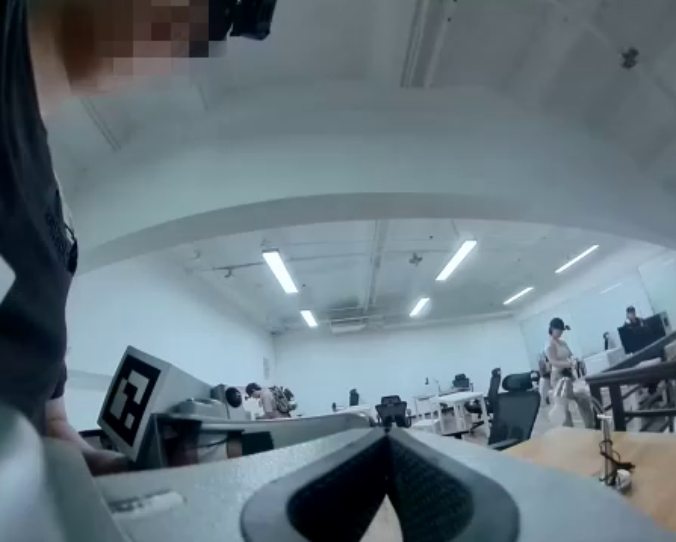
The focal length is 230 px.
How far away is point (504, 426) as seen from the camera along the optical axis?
3.816ft

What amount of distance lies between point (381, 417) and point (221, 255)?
3507 millimetres

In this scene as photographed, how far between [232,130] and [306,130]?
498 mm

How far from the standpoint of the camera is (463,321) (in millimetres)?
5422

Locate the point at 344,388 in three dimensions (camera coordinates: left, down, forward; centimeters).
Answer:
(-6.6, 290.3, 525.1)

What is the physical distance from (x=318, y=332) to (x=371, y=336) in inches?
55.00

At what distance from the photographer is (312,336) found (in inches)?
231.37

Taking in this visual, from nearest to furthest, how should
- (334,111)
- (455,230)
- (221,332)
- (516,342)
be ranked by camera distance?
(334,111), (455,230), (221,332), (516,342)

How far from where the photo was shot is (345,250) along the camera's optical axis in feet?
12.32

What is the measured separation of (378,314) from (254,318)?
9.920ft

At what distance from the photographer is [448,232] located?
12.101 feet

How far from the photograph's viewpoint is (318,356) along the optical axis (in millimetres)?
5653

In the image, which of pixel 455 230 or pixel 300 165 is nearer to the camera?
pixel 300 165

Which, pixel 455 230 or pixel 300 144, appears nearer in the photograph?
pixel 300 144

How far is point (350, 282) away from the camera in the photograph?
15.661ft

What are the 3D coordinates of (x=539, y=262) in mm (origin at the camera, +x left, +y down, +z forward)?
(-4914, -416, 4365)

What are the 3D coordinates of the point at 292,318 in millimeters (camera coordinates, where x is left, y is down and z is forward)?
(1218, 1227, 6014)

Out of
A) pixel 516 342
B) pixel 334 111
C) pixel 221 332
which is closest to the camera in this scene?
pixel 334 111

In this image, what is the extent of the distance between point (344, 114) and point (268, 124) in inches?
18.79

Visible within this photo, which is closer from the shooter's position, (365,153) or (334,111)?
(365,153)

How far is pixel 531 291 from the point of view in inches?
190.84

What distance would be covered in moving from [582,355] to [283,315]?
7489 millimetres

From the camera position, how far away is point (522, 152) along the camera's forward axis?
131.4 cm
